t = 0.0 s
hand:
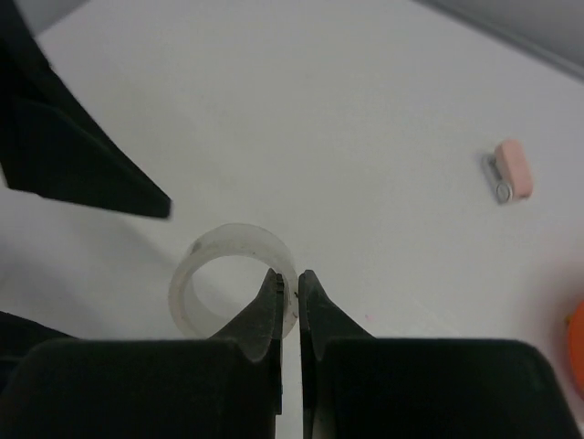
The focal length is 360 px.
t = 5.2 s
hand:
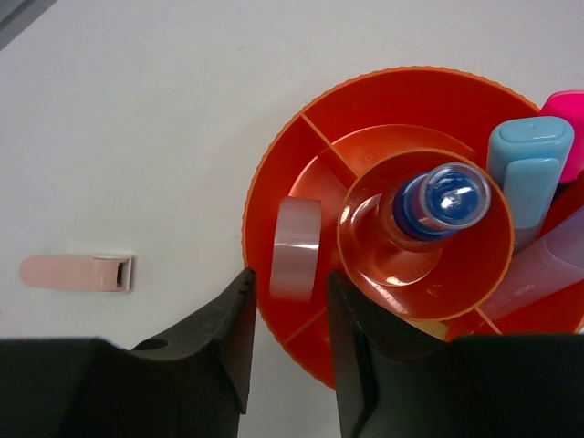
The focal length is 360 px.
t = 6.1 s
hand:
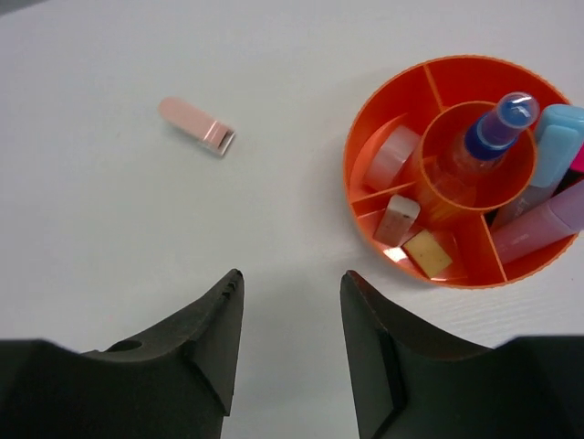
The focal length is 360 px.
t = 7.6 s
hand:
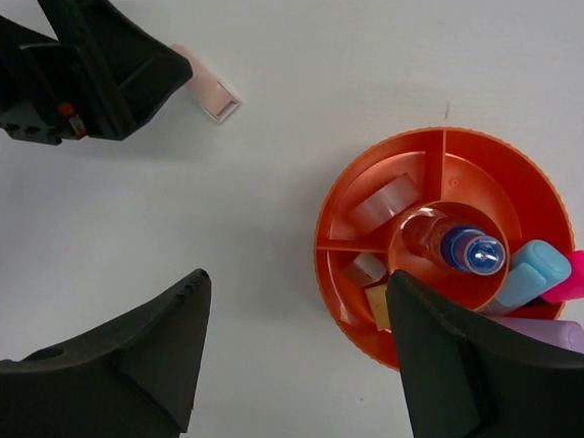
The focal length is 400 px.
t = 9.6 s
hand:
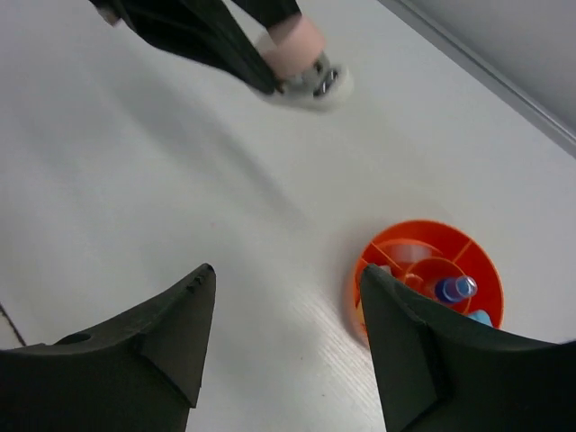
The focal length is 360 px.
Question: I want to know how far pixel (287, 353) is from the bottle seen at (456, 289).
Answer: 21.4 centimeters.

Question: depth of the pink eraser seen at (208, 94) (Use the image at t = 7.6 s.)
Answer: 32.0 centimeters.

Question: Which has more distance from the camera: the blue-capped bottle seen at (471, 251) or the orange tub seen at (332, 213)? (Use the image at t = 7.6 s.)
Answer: The orange tub.

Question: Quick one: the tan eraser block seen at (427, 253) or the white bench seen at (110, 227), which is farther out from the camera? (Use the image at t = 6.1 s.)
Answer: The white bench.

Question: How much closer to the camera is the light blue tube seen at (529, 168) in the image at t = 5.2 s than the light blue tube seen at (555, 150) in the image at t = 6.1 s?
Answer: 7.1 centimeters.

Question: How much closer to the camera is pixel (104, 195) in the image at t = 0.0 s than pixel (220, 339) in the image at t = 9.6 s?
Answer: 24.4 centimeters.

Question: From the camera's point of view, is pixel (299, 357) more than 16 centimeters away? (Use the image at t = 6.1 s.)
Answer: Yep.

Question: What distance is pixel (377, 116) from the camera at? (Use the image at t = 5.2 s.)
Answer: 18.5 centimeters.

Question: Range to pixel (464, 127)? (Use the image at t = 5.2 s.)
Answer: 17.5 centimeters.

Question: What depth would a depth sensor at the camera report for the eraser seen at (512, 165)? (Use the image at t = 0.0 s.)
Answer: 38.3 centimeters.

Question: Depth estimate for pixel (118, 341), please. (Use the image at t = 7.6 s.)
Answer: 8.3 centimeters.

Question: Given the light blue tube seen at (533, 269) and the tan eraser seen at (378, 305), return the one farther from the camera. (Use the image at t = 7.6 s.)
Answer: The tan eraser.

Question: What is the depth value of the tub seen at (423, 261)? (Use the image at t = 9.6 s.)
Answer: 33.1 centimeters.

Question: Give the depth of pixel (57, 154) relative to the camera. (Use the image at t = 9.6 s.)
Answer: 49.4 centimeters.

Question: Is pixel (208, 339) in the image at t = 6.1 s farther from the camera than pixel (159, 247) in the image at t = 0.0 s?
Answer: Nope.

